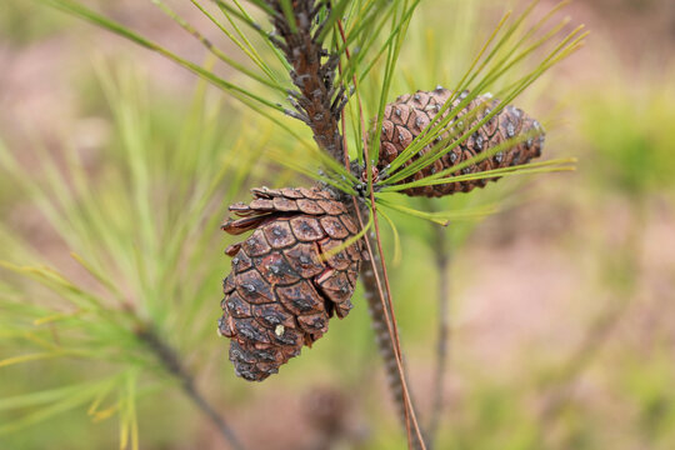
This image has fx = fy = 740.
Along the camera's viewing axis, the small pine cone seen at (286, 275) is 0.190 m out.
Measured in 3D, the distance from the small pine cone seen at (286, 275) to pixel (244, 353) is 0.025 m.
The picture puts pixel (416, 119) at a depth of 0.207 m.
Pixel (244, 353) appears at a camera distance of 0.197 m.
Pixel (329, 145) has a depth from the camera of 0.202 m.
